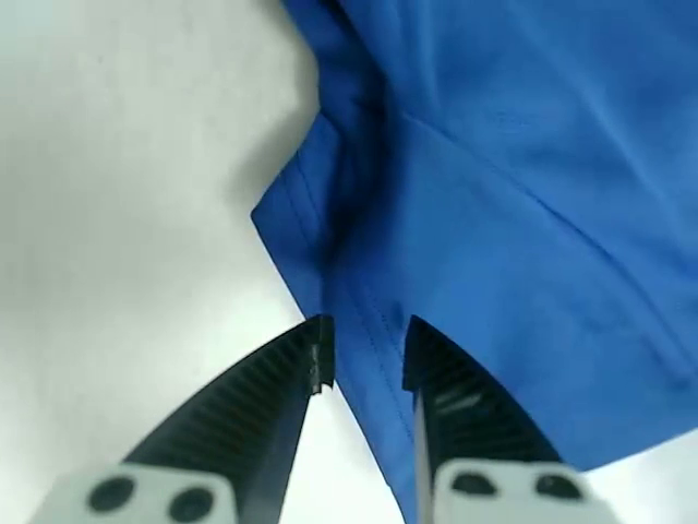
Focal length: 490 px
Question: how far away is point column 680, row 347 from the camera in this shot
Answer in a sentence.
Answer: The estimated depth of point column 680, row 347 from the camera is 159 mm.

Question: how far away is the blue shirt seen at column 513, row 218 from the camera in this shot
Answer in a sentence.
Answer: The estimated depth of the blue shirt seen at column 513, row 218 from the camera is 144 mm.

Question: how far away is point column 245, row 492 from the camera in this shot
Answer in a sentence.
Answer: The estimated depth of point column 245, row 492 from the camera is 77 mm.

